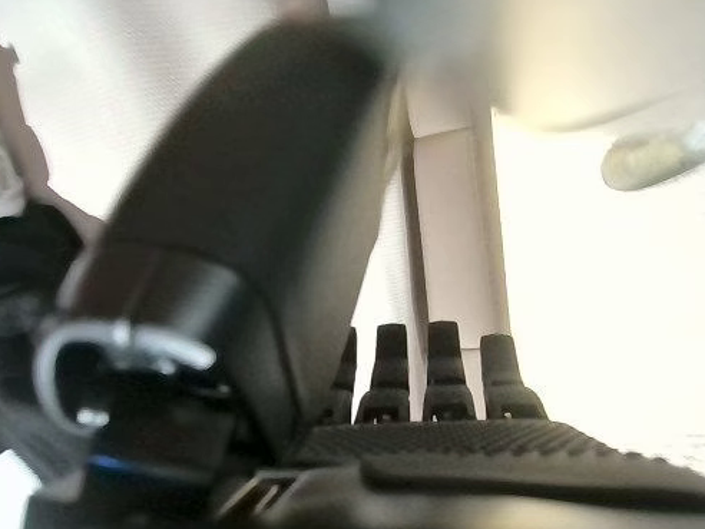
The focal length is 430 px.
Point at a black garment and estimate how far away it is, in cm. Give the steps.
Position in the image: (10, 283)
Edges: (23, 214), (23, 460)
Apparent span = 460 - 214 = 246 px
Actual span ≈ 20.8 cm
Distance = focal length · actual span / apparent span = 430 · 20.8 / 246 = 36.4 cm
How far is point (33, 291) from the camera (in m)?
0.337
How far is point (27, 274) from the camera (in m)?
0.341
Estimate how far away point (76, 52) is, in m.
0.326
